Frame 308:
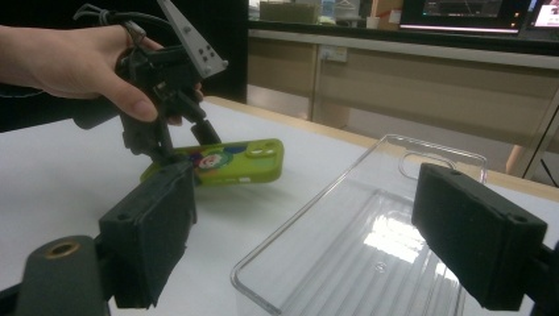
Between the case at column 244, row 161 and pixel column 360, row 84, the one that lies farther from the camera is pixel column 360, row 84.
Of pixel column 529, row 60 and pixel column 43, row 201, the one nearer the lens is pixel column 43, row 201.
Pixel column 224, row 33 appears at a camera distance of 5 ft.
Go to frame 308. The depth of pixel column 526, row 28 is 5 ft.
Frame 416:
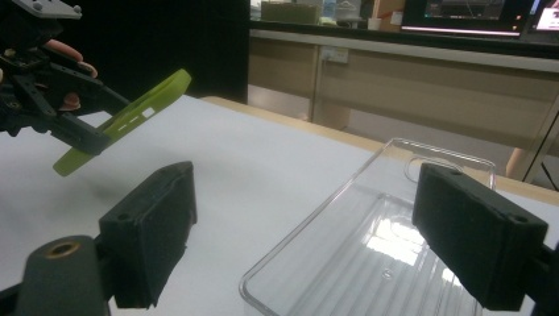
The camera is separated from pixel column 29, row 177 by 1 ft.
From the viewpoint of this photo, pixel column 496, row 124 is 5 ft away.
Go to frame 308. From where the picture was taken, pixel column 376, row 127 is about 8 ft away.
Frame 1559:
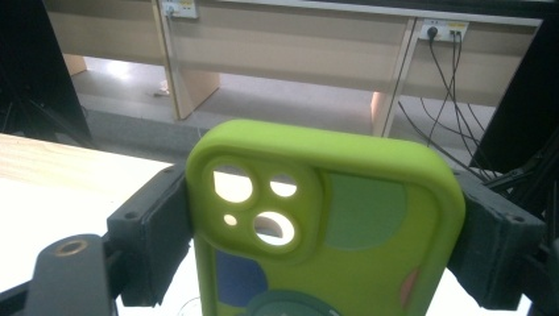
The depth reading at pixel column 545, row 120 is 3 ft.
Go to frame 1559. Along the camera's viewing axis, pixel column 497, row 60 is 4 ft out.
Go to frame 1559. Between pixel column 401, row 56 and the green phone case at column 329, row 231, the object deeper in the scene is pixel column 401, row 56.
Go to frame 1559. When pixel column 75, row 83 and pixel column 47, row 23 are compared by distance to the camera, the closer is pixel column 47, row 23.
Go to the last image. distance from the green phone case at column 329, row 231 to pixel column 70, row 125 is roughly 5 ft
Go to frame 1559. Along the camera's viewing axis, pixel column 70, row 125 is 4 ft out.
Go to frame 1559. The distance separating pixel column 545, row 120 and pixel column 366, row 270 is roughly 4 ft.
